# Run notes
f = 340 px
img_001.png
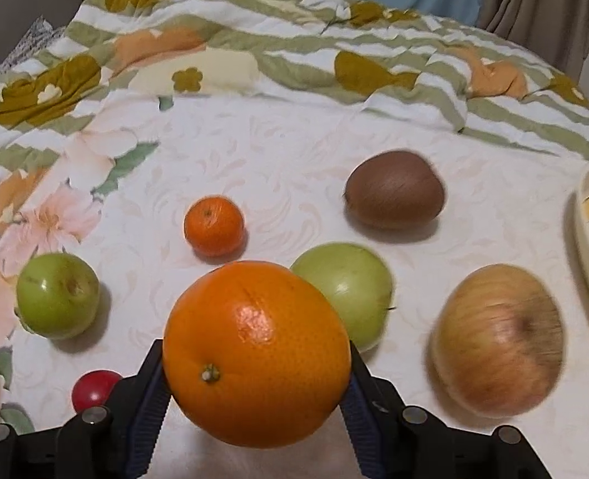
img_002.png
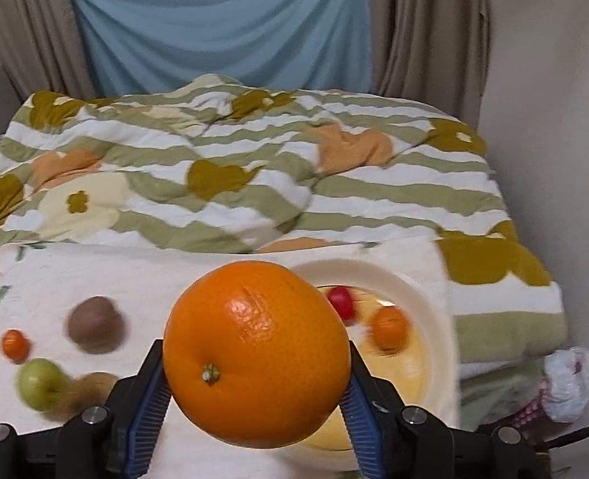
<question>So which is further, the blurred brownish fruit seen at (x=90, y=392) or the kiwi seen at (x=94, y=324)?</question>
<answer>the kiwi</answer>
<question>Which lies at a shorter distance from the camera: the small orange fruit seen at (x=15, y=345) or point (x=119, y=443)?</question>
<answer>point (x=119, y=443)</answer>
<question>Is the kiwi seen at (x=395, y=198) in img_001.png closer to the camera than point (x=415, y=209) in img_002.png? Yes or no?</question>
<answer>yes</answer>
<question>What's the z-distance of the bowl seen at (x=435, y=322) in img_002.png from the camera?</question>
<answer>28.3 cm</answer>
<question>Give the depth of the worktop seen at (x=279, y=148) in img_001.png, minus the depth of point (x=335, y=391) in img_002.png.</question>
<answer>17.3 cm</answer>
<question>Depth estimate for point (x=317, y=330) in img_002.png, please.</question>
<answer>8.6 cm</answer>
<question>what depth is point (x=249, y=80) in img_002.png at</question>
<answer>141.2 cm</answer>
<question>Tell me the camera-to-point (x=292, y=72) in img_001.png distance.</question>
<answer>62.7 cm</answer>
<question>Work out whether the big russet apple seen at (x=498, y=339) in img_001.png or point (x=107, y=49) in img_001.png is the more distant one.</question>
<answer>point (x=107, y=49) in img_001.png</answer>
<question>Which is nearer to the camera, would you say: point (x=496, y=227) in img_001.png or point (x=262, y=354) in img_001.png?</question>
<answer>point (x=262, y=354) in img_001.png</answer>
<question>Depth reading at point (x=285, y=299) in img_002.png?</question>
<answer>8.7 cm</answer>
